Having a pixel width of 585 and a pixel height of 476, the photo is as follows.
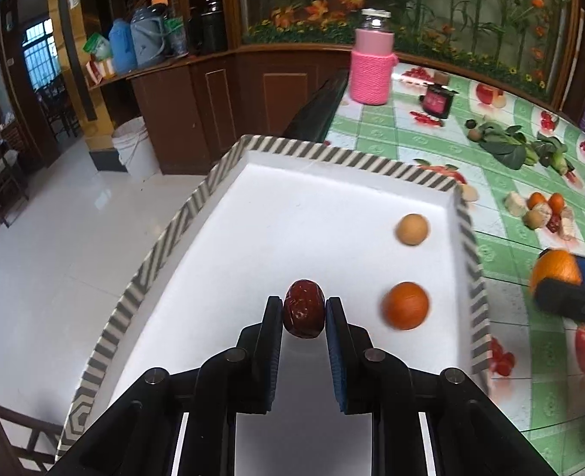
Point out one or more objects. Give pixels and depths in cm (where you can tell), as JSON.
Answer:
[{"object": "mandarin", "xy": [556, 267]}, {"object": "dark jar", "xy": [437, 99], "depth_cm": 39.0}, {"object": "pink bottle", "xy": [371, 65], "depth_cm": 37.1}, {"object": "small tan round fruit", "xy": [411, 229], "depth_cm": 19.8}, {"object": "green checked tablecloth", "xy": [519, 348]}, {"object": "dark red jujube", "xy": [304, 308], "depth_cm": 11.2}]

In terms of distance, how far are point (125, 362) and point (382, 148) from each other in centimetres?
36.7

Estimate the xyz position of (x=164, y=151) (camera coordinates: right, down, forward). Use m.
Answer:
(-0.799, -0.539, 1.451)

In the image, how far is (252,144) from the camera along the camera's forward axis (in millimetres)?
261

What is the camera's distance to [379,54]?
0.356 meters

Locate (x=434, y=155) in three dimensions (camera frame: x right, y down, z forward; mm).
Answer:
(199, -117, 321)

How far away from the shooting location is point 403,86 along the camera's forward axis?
0.500m

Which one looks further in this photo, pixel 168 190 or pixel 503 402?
pixel 168 190

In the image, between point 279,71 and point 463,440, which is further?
point 279,71

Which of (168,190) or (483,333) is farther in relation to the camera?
(168,190)

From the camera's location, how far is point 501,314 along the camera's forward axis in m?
0.167

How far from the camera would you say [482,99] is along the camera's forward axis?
1.474 ft

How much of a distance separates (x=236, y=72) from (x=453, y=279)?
1.401 m

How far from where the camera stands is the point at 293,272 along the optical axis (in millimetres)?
194

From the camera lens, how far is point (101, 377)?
115 millimetres

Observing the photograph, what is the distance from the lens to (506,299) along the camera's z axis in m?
0.176

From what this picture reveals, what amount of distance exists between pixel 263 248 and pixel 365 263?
81mm

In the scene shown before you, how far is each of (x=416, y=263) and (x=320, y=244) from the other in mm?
81
